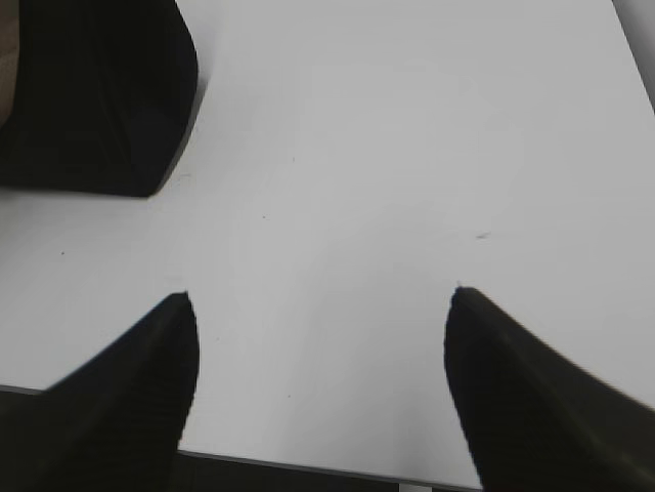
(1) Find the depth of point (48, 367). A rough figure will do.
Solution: around 0.33 meters
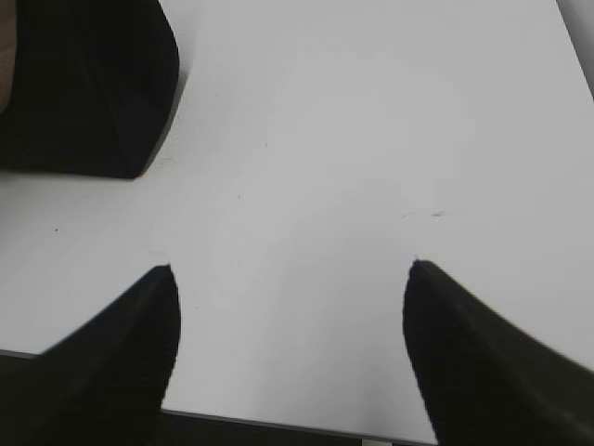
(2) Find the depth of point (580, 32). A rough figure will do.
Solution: around 0.54 meters
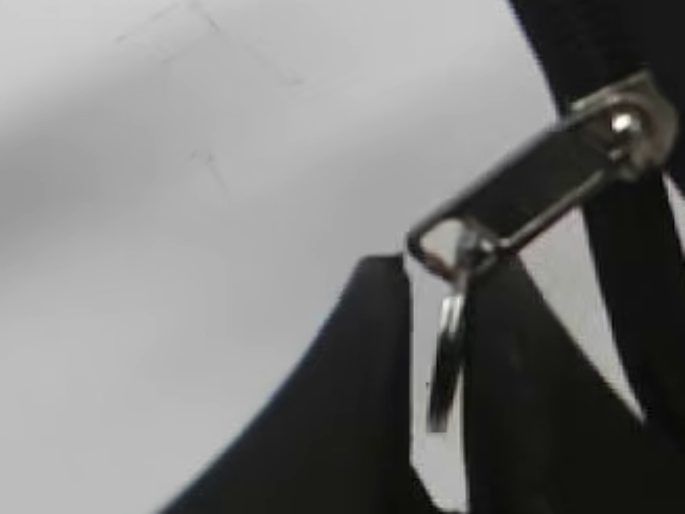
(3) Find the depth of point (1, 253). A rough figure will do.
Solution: around 0.39 meters
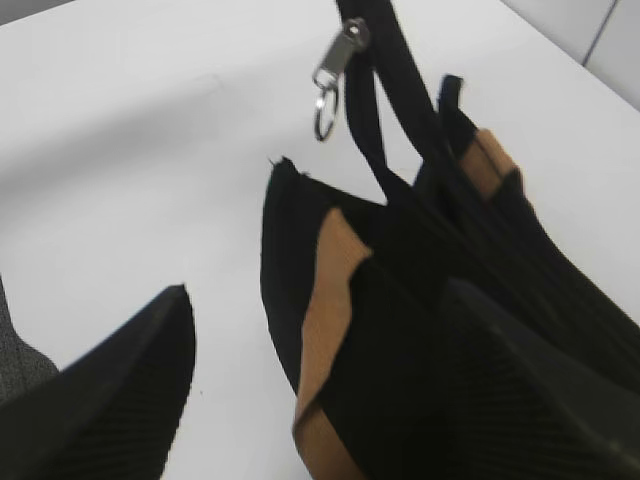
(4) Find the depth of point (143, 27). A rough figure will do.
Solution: around 0.54 meters
